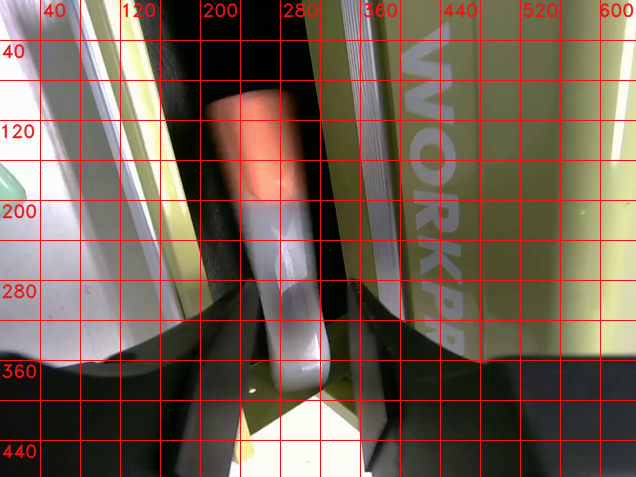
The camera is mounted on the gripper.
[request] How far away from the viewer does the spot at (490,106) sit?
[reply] 10.0 centimeters
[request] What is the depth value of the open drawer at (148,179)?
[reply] 14.5 centimeters
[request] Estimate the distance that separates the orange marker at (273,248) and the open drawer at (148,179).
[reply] 7.1 centimeters
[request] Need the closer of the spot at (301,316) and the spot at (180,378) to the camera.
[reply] the spot at (180,378)
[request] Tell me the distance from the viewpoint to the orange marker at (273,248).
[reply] 19.6 centimeters
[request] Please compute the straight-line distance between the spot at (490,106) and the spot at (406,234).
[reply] 5.3 centimeters
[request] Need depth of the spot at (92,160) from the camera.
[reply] 20.0 centimeters
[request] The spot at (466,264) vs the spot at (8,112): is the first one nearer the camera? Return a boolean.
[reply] true
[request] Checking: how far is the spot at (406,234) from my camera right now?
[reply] 14.1 centimeters
